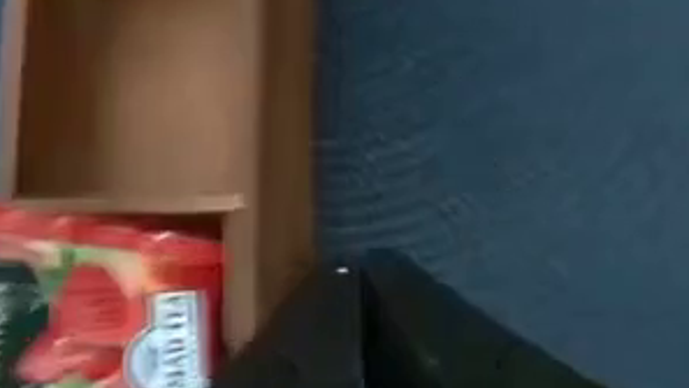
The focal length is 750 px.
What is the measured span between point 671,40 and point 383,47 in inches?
2.99

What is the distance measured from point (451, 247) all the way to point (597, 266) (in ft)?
0.121

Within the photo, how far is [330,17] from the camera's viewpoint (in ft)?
0.723

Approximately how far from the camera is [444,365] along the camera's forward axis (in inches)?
2.82

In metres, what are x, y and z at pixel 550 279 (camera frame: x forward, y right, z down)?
(0.202, 0.053, 0.022)

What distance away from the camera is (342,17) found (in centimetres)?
22.0

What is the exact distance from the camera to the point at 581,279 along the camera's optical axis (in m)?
0.200

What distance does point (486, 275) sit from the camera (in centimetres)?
20.4

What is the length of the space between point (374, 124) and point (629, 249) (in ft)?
0.241

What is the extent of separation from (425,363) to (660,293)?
0.464 ft

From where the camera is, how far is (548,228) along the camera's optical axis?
0.666 feet

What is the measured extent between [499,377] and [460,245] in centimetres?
13.8

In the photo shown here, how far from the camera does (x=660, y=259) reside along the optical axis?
0.196m

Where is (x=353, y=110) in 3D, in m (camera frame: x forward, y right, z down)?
(0.216, 0.002, -0.024)

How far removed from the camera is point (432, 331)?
0.079 m

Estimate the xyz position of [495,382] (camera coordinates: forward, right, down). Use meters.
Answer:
(0.068, 0.013, 0.016)

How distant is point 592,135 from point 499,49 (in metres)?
0.034

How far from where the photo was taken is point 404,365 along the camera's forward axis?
0.079 m
